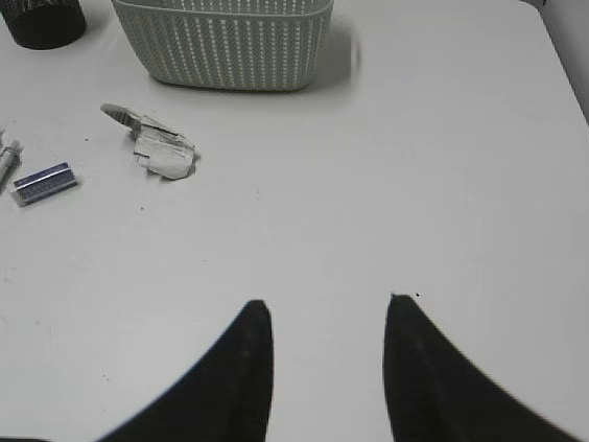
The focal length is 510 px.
Distance, please: fingertips to the waste paper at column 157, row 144.
1. 38.2 cm
2. 10.0 cm
3. 74.7 cm
4. 19.5 cm
Answer:
1. 38.2 cm
Camera view: the eraser left or right of the gripper?
1. right
2. left
Answer:
2. left
how far to strafe and how far to raise or lower to aim at the basket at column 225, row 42
1. 8.7 cm right, 3.7 cm up
2. 8.7 cm left, 3.7 cm down
3. 8.7 cm right, 3.7 cm down
4. 8.7 cm left, 3.7 cm up
Answer:
4. 8.7 cm left, 3.7 cm up
How far ahead of your fingertips is the basket, counting only the way the gripper faces?
1. 57.3 cm
2. 38.8 cm
3. 84.8 cm
Answer:
2. 38.8 cm
please estimate depth for the eraser
1. 101.9 cm
2. 41.2 cm
3. 64.8 cm
Answer:
2. 41.2 cm
